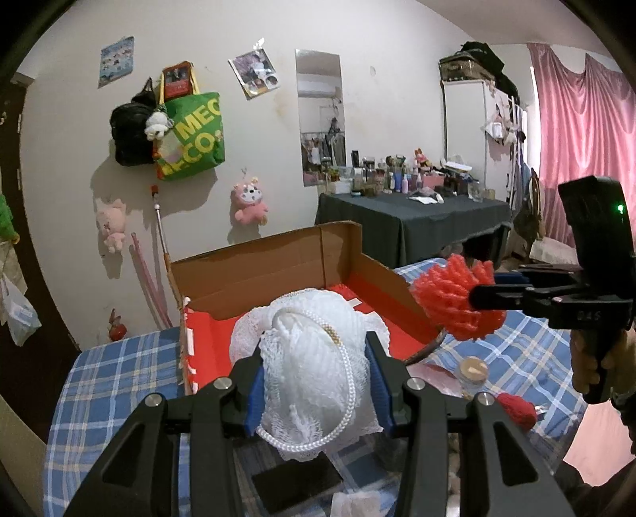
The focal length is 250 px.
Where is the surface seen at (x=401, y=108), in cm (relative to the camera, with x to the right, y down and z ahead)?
(58.9, -119.9, 136.9)

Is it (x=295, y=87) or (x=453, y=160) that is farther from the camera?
(x=453, y=160)

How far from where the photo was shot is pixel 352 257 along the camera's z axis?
1.663ft

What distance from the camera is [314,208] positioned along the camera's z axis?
1417 mm

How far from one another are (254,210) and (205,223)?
27.6 cm

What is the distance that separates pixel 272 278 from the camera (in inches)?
17.69

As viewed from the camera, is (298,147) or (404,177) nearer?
(298,147)

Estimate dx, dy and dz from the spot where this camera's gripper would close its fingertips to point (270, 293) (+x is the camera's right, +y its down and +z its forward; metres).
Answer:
(-0.093, -0.001, 0.329)

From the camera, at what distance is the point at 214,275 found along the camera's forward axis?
0.392 m

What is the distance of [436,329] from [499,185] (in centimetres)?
189.6

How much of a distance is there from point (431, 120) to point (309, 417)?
2.139 meters

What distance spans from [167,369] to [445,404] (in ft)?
1.308

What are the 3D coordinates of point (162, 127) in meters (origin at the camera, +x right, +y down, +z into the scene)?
(-0.628, -0.599, 0.693)

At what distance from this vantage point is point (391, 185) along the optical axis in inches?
55.22

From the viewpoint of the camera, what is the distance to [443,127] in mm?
1589

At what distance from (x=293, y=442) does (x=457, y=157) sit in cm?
214.3

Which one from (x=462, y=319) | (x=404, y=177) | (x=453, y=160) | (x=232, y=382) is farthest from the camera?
(x=453, y=160)

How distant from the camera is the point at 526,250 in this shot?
155.1 cm

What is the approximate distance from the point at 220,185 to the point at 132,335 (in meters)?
1.068

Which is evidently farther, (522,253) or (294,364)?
(522,253)

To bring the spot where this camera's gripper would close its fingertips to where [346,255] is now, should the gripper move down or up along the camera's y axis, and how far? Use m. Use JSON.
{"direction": "up", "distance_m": 0.079}

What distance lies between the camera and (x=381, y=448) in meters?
0.180

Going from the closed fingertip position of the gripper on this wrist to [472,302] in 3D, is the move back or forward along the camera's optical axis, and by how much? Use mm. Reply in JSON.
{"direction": "forward", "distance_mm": 21}

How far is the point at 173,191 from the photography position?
101.5 cm

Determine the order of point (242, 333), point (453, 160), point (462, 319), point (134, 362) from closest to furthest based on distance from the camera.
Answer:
1. point (242, 333)
2. point (462, 319)
3. point (134, 362)
4. point (453, 160)

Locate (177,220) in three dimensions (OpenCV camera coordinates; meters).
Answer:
(-0.729, -0.289, 1.082)

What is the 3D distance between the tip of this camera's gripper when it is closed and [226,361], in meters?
0.266
